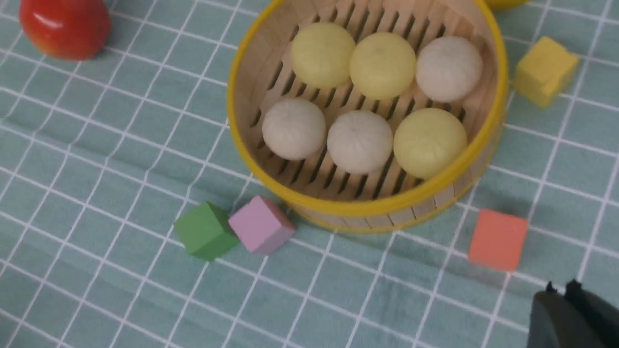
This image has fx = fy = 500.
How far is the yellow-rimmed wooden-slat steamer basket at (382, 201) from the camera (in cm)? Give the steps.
True size ≈ 21.1 cm
Edge pixels: (228, 116), (504, 116)
Size in pixels = 504 - 228 = 276 px
Depth = focal length × true size / size in pixels = 500 × 21.1 / 276 = 38.2 cm
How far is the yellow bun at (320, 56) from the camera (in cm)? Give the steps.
True size ≈ 5.4 cm
Edge pixels: (315, 87), (327, 22)
Size in pixels = √((327 - 315)² + (87 - 22)²) = 66 px
Depth = focal length × true size / size in pixels = 500 × 5.4 / 66 = 40.9 cm
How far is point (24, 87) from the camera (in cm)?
53.7
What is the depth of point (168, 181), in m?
0.47
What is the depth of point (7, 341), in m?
0.45
